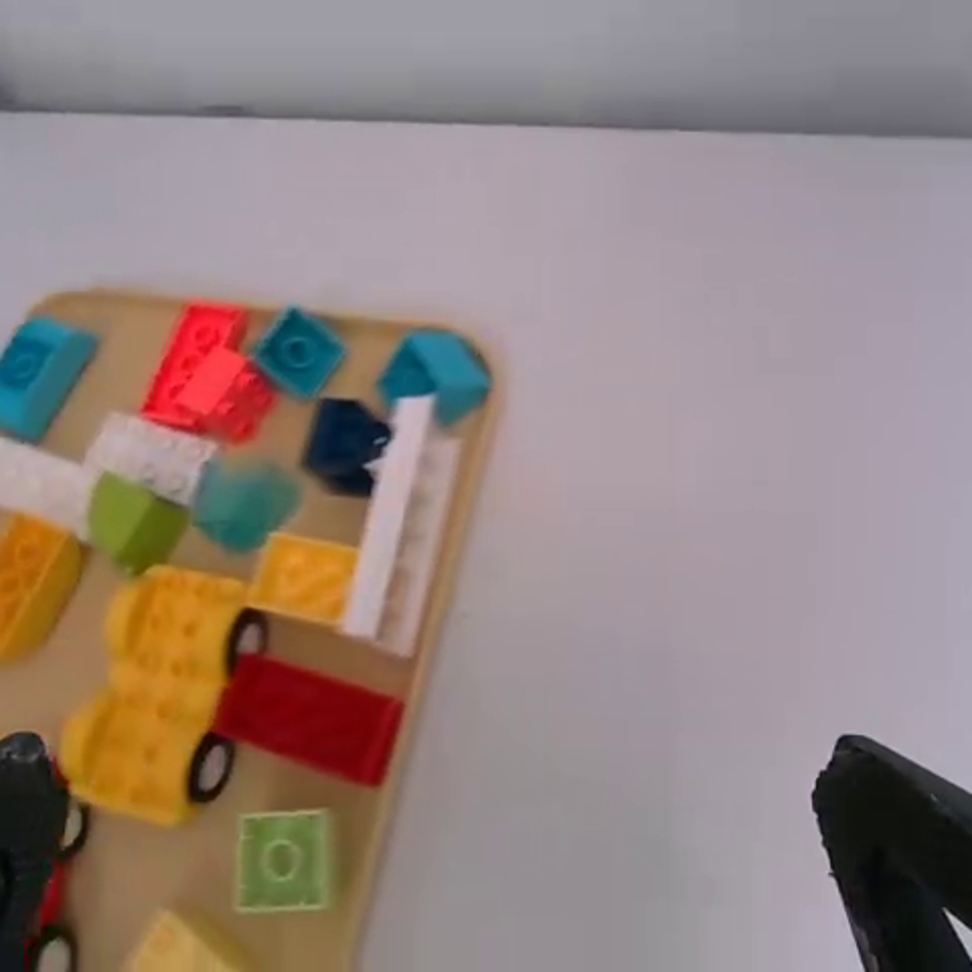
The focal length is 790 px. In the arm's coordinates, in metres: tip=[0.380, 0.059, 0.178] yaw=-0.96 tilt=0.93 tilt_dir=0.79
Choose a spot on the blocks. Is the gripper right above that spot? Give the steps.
Blocks: pixel (308, 719)
Where the gripper would land: (572, 842)
Error right in the image ~ -0.091 m
Error up in the image ~ 0.042 m
Image right, in the arm's axes = (cos(yaw), sin(yaw)) = (cos(-0.96), sin(-0.96)) = (0.574, -0.819)
Image up, in the arm's axes = (-sin(yaw), cos(yaw)) = (0.819, 0.574)
Move = error right * image right + error up * image up = -0.091 * (0.574, -0.819) + 0.042 * (0.819, 0.574) = (-0.018, 0.099) m
New position = tip + move = (0.380, 0.059) + (-0.018, 0.099) = (0.362, 0.158) m
Distance to move = sqrt((-0.018)**2 + 0.099**2) = 0.101 m
Lined up (within 0.02 m)? 0.101 >= 0.02, so no
